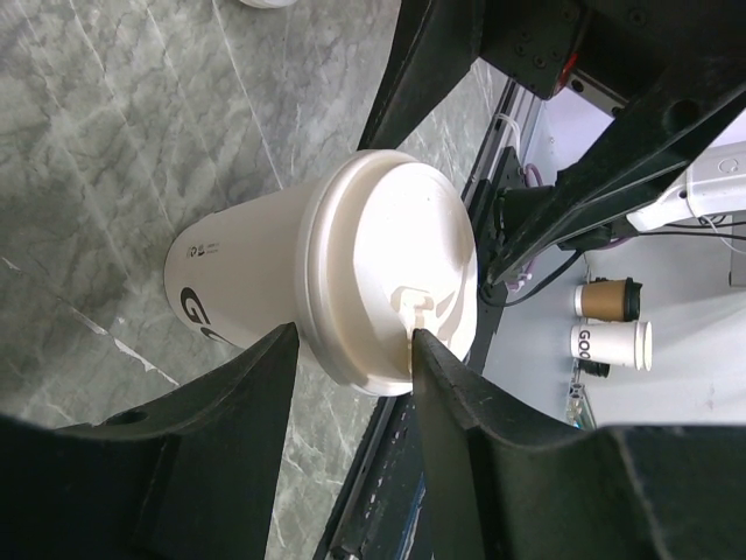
Compared to 0.032 m, is the cup at x=604, y=343 wider? (yes/no) yes
How much distance lies between the cup at x=604, y=343 and the white lid at x=387, y=259, point to point? Reply in plain English. Roughly 0.799 m in a straight line.
